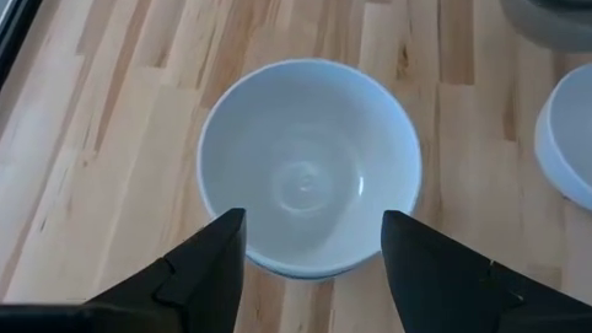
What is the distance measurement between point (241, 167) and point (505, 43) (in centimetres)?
37.0

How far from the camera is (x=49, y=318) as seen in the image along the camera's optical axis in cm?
3.5

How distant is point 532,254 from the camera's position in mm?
394

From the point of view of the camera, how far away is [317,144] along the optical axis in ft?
1.097

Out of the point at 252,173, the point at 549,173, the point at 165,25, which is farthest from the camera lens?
the point at 165,25

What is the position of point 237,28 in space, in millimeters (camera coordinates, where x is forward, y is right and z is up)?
(483, -72, 169)

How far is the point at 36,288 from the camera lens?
14.91 inches

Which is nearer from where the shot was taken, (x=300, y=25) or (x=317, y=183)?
(x=317, y=183)

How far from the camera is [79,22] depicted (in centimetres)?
48.5

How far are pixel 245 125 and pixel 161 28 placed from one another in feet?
0.856

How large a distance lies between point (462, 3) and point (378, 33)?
118mm

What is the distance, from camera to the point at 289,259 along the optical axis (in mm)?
284

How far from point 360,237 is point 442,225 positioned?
0.486 feet

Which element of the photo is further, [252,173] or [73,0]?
[73,0]

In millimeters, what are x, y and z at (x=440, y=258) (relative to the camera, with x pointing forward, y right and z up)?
(76, 27, -17)

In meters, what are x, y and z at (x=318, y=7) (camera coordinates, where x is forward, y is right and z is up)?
(0.494, 0.028, 0.198)

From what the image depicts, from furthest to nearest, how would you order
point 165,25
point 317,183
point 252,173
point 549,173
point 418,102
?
point 165,25, point 418,102, point 549,173, point 317,183, point 252,173

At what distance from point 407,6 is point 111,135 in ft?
1.267

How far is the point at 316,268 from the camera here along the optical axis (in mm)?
269

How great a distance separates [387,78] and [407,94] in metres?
0.029

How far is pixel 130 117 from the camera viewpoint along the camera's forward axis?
17.38 inches

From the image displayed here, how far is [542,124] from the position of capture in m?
0.375
